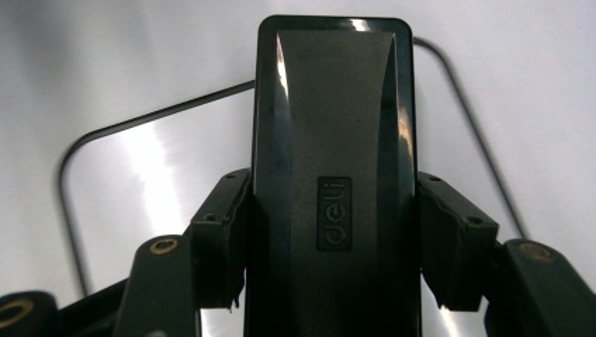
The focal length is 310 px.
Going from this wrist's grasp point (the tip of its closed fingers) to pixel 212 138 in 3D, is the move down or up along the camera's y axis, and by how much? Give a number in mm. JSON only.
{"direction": "up", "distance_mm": 18}

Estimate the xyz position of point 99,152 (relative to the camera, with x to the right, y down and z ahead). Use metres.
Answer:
(-0.078, -0.006, 0.119)

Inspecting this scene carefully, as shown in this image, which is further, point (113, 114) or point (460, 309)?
point (113, 114)

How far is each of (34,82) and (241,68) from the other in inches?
3.35

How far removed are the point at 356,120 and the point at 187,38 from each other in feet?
0.30

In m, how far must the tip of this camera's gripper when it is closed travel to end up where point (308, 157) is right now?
0.03

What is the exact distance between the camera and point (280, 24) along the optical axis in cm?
8.4

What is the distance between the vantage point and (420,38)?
5.29 inches

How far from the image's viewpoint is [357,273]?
0.08m

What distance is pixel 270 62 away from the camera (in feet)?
0.27

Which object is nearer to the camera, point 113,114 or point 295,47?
point 295,47

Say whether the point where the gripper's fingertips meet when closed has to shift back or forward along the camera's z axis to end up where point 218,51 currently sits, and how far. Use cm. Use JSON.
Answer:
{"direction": "forward", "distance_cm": 1.8}

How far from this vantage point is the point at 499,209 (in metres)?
0.12

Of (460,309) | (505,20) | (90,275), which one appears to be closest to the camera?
(460,309)

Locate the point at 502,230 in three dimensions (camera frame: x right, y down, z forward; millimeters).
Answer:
(81, 25, 120)

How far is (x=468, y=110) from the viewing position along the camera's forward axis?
0.13m

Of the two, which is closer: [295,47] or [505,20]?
[295,47]

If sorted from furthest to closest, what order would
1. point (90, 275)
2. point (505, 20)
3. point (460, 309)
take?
1. point (505, 20)
2. point (90, 275)
3. point (460, 309)

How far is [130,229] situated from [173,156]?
0.03 m

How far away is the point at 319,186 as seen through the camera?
0.08m

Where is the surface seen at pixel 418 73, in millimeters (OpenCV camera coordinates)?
(51, -40, 130)

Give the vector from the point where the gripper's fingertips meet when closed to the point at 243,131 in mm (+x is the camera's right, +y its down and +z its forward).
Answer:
(-30, -21, 10)

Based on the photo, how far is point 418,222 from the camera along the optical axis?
0.08 metres

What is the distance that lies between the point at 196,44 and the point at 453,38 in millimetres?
114

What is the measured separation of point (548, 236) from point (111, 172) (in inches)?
6.99

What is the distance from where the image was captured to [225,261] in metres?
0.06

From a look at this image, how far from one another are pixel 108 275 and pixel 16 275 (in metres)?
0.04
